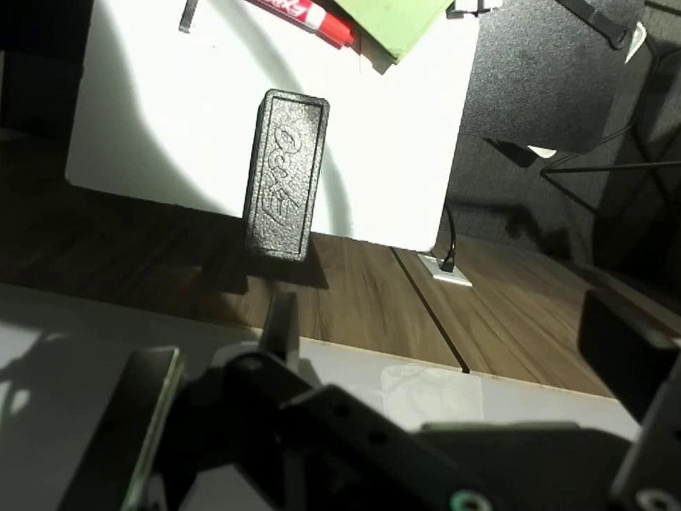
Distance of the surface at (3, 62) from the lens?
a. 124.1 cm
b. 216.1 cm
a
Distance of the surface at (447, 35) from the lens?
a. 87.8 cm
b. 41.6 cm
b
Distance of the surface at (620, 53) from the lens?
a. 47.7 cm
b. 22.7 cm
a
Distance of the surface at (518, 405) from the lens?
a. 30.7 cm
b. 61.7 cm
b
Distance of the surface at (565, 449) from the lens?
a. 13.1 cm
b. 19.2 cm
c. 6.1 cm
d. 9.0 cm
d
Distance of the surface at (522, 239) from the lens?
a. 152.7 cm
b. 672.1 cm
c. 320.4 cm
a
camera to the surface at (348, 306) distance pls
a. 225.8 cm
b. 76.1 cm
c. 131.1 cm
b
